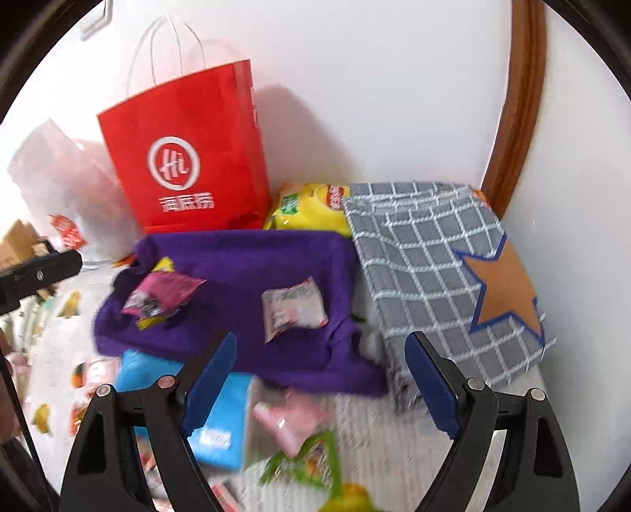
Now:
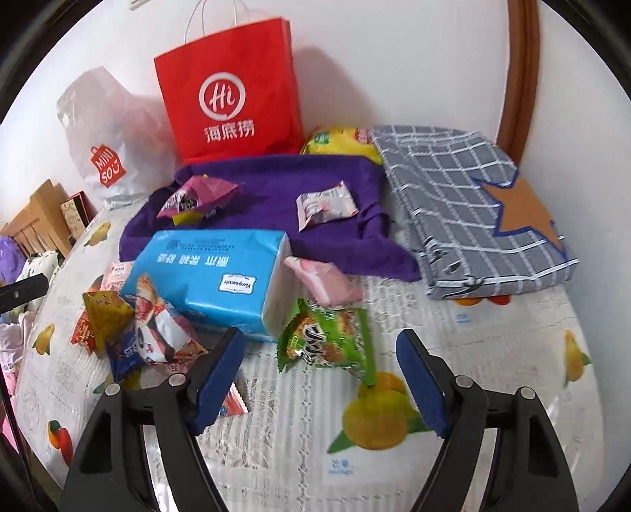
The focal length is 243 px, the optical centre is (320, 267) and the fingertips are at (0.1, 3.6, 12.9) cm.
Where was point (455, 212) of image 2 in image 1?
[432, 312]
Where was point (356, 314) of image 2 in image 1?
[324, 448]
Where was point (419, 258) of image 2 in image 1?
[388, 373]
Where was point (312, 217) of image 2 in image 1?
[278, 329]
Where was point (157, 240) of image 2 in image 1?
[130, 367]
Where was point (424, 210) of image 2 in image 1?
[397, 330]
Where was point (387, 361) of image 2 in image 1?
[352, 474]
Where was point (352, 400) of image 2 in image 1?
[323, 504]
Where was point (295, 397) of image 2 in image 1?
[277, 506]
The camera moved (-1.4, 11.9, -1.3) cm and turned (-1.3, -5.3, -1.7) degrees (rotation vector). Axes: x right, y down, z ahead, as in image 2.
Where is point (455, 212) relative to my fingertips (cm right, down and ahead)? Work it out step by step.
Match in image 1: (432, 312)
Lens distortion: too large to triangulate
Estimated depth ≈ 26.2 cm
Right of the camera ≈ 16.7 cm
Down from the camera ≈ -6.8 cm
Offset = (right, down, depth) − fingertips = (16.7, -6.8, 26.2) − (0.1, 3.6, 12.9) = (16.6, -10.4, 13.3) cm
Would the fingertips close on that exact spot? no
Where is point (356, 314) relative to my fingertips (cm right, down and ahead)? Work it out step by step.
Match in image 1: (324, 448)
Lens distortion: too large to triangulate
Estimated depth ≈ 17.5 cm
Right of the camera = (x − centre x) × depth / focal length = (356 − 320) × 17.5 / 243 = 2.6 cm
Down from the camera = (y − centre y) × depth / focal length = (314 − 267) × 17.5 / 243 = 3.4 cm
Offset = (right, down, depth) − fingertips = (2.6, 3.4, 17.5) − (0.1, 3.6, 12.9) = (2.5, -0.2, 4.6) cm
Would the fingertips close on that exact spot? no
